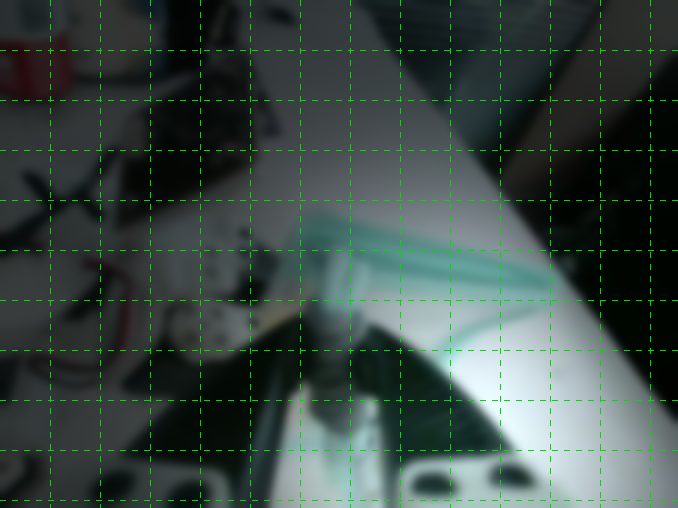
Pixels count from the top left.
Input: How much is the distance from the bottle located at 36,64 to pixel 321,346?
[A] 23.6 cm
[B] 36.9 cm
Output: [B]
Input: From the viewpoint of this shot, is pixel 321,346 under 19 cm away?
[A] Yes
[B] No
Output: [A]
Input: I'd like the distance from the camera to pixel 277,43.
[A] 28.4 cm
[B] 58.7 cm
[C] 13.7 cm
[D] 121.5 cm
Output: [B]
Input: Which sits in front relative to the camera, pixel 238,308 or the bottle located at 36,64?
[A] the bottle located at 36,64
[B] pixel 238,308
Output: [B]
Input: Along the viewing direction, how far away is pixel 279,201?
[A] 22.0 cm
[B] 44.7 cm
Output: [B]
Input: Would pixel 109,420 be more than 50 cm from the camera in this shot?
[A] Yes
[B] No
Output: [B]
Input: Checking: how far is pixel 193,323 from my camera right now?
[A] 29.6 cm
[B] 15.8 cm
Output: [B]
